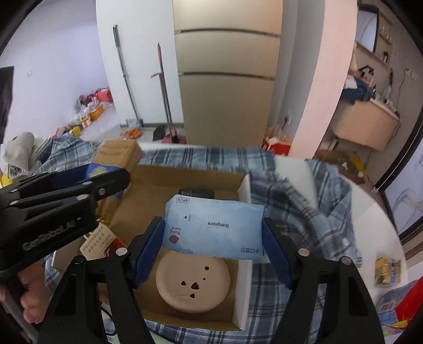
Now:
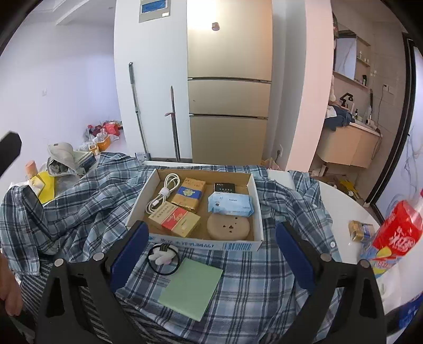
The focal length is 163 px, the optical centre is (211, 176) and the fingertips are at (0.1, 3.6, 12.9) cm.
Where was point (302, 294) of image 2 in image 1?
out of view
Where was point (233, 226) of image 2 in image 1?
[199, 284]
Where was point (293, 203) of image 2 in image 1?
[316, 247]
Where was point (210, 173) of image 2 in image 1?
[176, 172]
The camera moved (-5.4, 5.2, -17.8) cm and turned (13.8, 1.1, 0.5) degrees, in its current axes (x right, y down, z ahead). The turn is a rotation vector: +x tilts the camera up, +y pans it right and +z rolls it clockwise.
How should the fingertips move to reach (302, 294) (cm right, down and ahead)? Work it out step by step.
In image 1: out of view, so can't triangulate
Depth by eye ≈ 17.3 cm
Right of the camera ≈ 14.3 cm
Down from the camera ≈ 18.3 cm
From the fingertips = (right, down, depth) - fingertips = (14.3, 18.3, 17.3) - (0.1, 3.6, 12.9) = (14.2, 14.7, 4.4) cm
Between the fingers? no
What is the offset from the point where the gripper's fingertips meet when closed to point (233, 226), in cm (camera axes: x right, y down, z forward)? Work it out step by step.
In image 1: (199, 284)
Lens distortion: too large to triangulate
Depth by eye ≈ 29.1 cm
Right of the camera ≈ 4.2 cm
Down from the camera ≈ 9.2 cm
From the fingertips = (right, down, depth) - fingertips = (4.2, 9.2, 29.1) - (0.1, 3.6, 12.9) = (4.1, 5.6, 16.2) cm
Between the fingers? no
